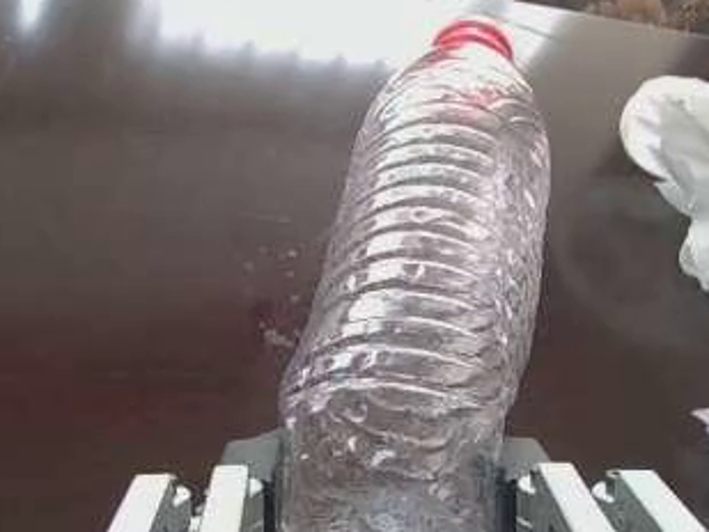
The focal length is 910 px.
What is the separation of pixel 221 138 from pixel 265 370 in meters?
0.107

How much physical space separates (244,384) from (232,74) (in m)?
0.159

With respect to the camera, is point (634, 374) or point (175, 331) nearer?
point (175, 331)

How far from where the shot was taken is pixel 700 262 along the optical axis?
0.384 m

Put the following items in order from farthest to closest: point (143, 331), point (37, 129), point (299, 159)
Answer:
1. point (299, 159)
2. point (37, 129)
3. point (143, 331)

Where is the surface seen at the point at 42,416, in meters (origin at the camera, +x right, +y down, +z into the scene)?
(-0.076, 0.037, 0.218)

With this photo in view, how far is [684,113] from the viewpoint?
1.298 ft

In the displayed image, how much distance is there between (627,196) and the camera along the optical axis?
41.8 centimetres

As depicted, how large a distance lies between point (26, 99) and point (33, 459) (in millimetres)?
140

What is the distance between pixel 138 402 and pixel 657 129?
280 millimetres

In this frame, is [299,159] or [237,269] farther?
[299,159]

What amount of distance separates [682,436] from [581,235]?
0.334ft

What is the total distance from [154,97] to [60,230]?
8.6 centimetres

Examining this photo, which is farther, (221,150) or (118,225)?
(221,150)

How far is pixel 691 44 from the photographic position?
2.010ft

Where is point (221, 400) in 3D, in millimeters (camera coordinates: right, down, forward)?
(-36, 36, 244)

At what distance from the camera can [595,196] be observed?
40.6cm

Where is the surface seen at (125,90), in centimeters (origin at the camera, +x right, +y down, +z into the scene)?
(-8.4, -6.4, 32.8)

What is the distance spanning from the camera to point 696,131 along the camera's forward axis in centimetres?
39.4

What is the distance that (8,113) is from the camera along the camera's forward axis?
290 millimetres

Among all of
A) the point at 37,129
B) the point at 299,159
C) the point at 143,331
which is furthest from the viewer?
the point at 299,159

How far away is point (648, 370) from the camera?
32.4 cm

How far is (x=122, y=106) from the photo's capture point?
1.046ft
